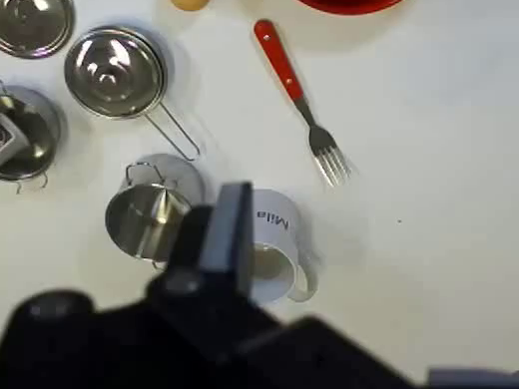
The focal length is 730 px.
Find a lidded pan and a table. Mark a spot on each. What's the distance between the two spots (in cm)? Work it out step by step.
Lidded pan: at (114, 72), depth: about 69.6 cm
Table: at (492, 100), depth: about 73.0 cm
Gap across the image: about 36.9 cm
Depth gap = 73.0 - 69.6 = 3.4 cm
Straight-line distance = sqrt(gap across the image^2 + depth gap^2) = sqrt(36.9^2 + 3.4^2) = 37.1 cm
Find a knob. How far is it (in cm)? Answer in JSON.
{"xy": [21, 7], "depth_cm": 69.3}
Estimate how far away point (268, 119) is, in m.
0.747
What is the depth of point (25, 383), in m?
0.093
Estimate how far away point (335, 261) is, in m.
0.826
